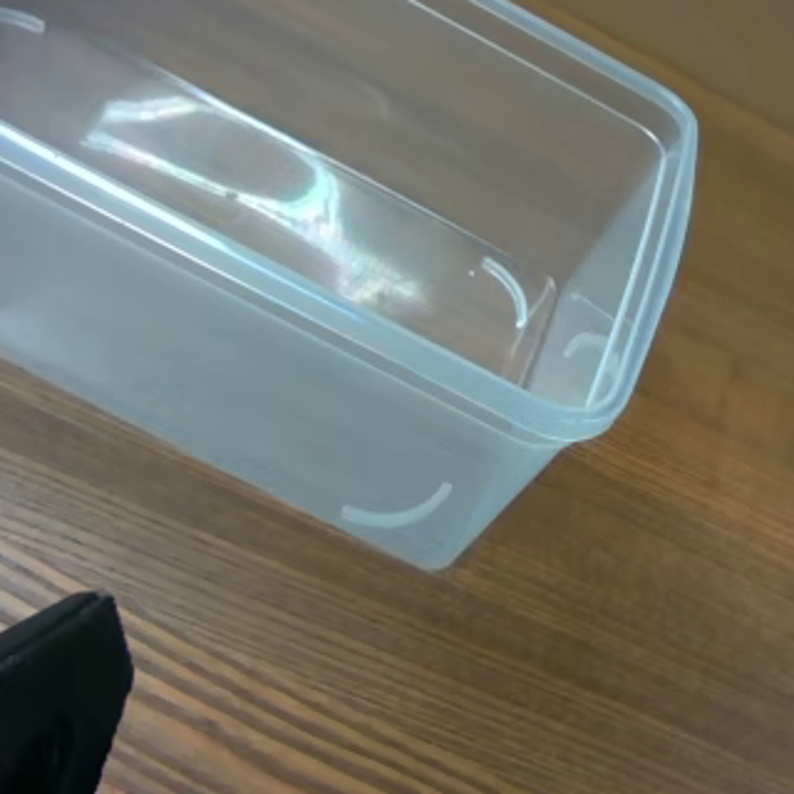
The camera sees the container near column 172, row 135 at a depth of 33.5 centimeters.
In its own frame, the gripper should go toward the container by 14.3 centimeters to the left and 0.5 centimeters up.
